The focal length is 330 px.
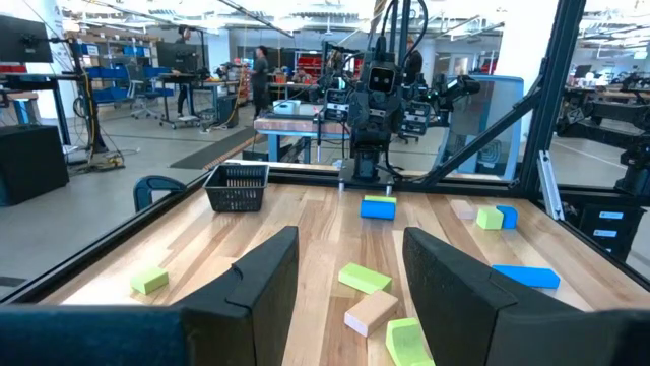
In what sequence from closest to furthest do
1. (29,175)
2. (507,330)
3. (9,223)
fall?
(507,330)
(9,223)
(29,175)

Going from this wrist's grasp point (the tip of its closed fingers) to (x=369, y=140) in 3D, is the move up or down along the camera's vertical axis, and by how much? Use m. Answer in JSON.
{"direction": "up", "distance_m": 0.117}

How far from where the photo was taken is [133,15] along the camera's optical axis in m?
4.233

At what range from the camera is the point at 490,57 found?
354.6 cm

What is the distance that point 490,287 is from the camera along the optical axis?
6.8 centimetres

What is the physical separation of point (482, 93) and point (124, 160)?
11.555ft

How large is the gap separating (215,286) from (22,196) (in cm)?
357.4

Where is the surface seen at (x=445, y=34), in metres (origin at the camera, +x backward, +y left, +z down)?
(-3.576, -1.288, -1.664)

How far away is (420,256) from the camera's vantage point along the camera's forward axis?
0.092 m

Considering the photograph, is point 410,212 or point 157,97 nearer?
point 410,212

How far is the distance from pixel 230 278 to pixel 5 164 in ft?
11.432

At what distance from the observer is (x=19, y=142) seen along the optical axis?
262.0cm

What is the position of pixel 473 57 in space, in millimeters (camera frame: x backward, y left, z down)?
(-3591, -1606, -1415)

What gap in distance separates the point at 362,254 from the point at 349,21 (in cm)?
402.5

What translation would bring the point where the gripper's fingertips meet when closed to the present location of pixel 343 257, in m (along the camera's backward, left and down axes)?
(-0.371, -0.013, 0.085)

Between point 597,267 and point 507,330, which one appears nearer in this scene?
point 507,330

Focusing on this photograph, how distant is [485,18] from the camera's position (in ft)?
11.196

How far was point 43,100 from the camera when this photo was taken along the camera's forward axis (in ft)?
11.349

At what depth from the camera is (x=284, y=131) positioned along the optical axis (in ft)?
5.955

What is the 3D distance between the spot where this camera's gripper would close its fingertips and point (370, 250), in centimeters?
40.4

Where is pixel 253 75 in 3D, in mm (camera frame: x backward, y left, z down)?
(-4105, 928, -1381)

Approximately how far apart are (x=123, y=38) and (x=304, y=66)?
94.95 inches

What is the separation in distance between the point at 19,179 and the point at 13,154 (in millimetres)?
206

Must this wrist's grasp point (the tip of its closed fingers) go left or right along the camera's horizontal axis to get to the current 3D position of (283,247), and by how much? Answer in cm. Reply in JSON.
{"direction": "left", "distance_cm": 2.2}

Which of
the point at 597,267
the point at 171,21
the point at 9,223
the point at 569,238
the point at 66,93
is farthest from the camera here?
the point at 171,21

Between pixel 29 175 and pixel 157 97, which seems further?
pixel 157 97

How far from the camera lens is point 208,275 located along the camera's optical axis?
1.405 feet
